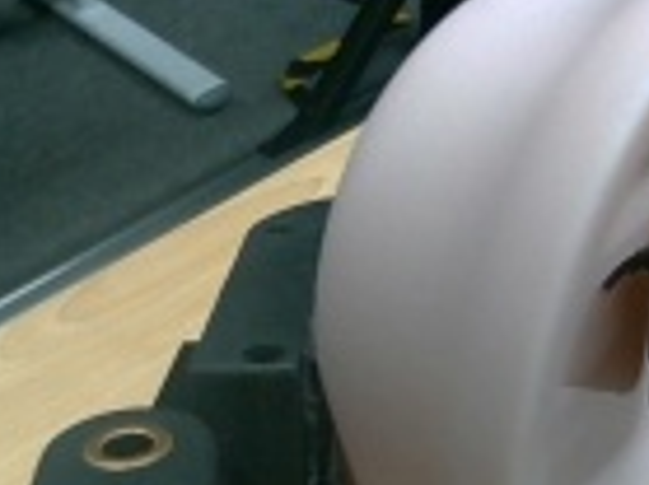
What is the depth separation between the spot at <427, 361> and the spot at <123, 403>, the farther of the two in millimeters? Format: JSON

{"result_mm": 309}

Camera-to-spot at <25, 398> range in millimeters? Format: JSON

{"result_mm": 395}

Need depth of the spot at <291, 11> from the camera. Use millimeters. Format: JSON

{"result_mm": 1862}

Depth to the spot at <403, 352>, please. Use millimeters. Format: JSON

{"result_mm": 82}

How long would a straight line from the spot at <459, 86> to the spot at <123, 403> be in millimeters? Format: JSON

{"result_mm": 326}

